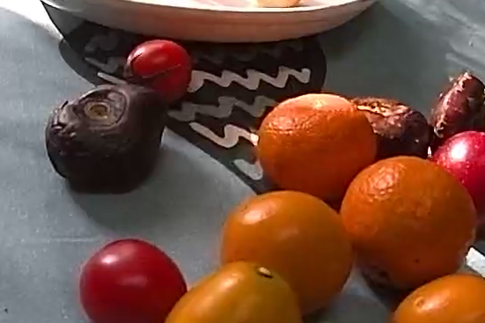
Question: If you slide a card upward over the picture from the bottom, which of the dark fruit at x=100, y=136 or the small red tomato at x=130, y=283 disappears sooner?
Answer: The small red tomato.

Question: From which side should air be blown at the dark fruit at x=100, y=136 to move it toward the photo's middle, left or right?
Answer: Left.

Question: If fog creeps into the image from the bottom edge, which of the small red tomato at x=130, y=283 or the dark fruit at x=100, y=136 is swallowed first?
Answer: The small red tomato.

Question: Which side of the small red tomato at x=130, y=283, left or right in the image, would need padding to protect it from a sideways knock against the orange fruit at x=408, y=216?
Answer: Right.

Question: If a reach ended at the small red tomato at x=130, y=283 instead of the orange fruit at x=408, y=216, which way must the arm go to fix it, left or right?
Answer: Right.

